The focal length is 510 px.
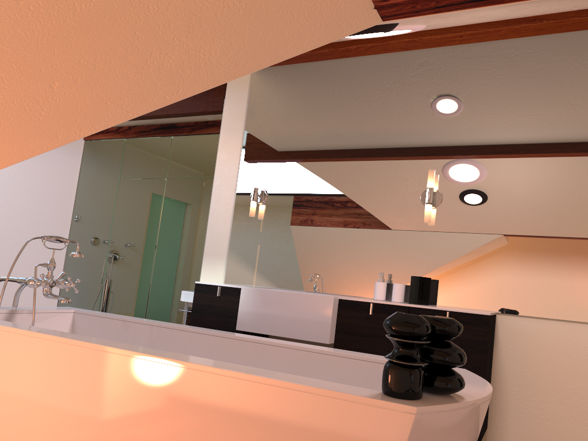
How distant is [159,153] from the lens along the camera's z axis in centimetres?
562

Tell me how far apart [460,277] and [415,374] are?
6.31 ft

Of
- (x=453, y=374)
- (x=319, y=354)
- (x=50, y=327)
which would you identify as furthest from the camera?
(x=50, y=327)

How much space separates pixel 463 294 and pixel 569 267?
1.90 feet

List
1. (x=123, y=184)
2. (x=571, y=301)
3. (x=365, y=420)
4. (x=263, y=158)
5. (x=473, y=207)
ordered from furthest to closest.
(x=123, y=184) → (x=263, y=158) → (x=473, y=207) → (x=571, y=301) → (x=365, y=420)

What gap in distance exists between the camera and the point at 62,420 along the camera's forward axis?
5.41 feet

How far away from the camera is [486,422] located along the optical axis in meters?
2.78

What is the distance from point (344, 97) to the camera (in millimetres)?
3558

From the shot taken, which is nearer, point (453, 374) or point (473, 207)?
point (453, 374)

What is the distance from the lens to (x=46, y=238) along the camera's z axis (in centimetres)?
231

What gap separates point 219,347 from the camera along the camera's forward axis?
2237 mm

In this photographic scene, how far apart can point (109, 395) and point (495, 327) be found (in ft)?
7.19

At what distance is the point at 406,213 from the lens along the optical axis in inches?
127

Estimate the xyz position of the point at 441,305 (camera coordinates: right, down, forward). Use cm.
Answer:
(88, 39, 305)

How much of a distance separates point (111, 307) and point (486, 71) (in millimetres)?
4404

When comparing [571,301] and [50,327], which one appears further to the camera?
[571,301]

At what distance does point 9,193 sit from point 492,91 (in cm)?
479

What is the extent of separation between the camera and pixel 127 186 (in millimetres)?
5752

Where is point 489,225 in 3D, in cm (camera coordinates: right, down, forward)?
(115, -9, 299)

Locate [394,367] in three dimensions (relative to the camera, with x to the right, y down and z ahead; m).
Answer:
(0.25, 0.31, 1.25)

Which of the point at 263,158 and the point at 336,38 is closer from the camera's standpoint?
the point at 336,38

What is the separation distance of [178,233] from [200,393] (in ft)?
13.3

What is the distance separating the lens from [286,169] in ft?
12.0
